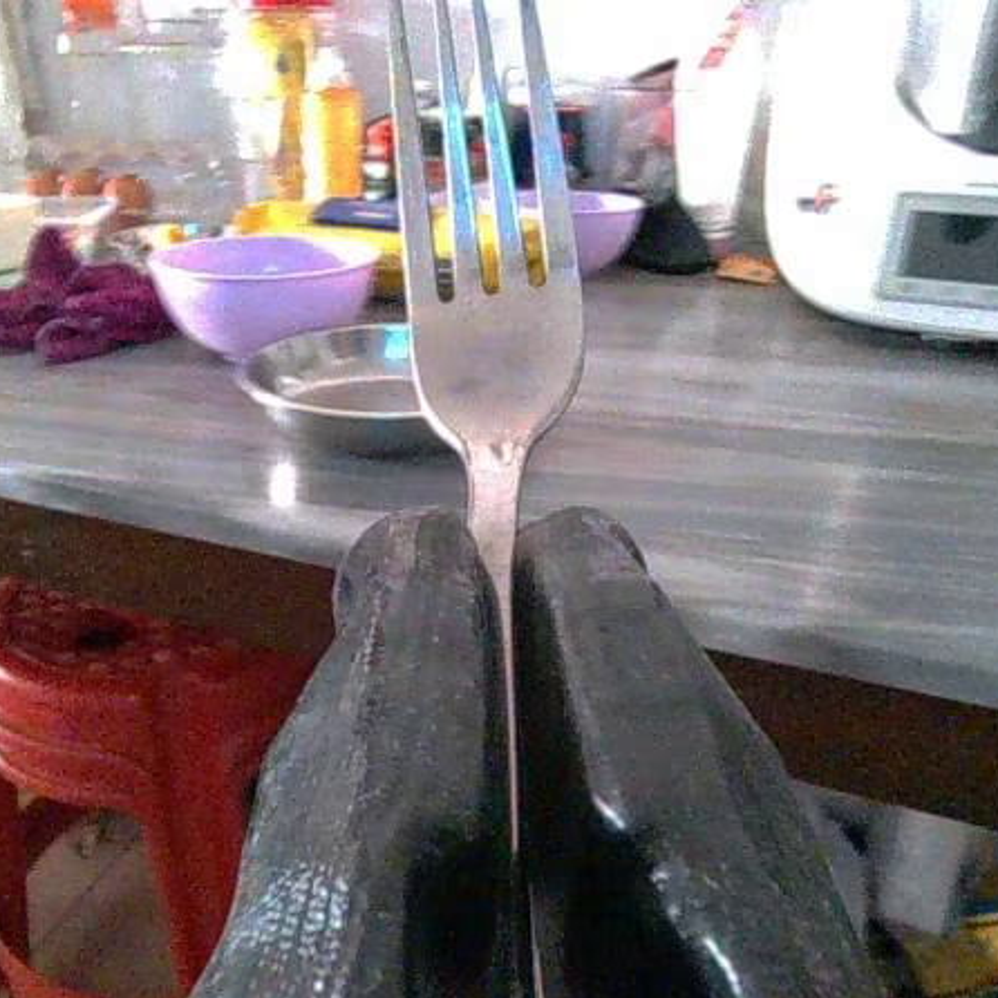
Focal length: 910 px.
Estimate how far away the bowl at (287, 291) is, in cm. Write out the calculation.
Physical span ≈ 12.6 cm
Opposite edges: (164, 305), (371, 282)
Span in the image = √((371 − 164)² + (305 − 282)²) = 208 px
Distance from the camera = focal length × physical span / span in the image = 910 × 12.6 / 208 = 55.1 cm
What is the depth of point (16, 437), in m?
0.47
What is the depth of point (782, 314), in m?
0.68
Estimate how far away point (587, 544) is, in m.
0.09
